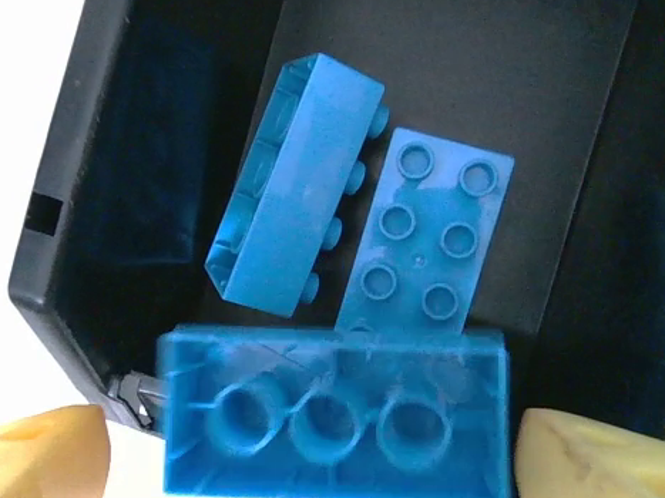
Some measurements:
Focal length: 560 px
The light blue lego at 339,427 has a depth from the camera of 9.0 cm.
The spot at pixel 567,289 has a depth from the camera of 14.9 cm.
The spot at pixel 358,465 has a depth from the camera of 8.8 cm.
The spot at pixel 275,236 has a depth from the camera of 13.6 cm.
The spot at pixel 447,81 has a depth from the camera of 16.2 cm.
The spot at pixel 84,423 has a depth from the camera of 8.4 cm.
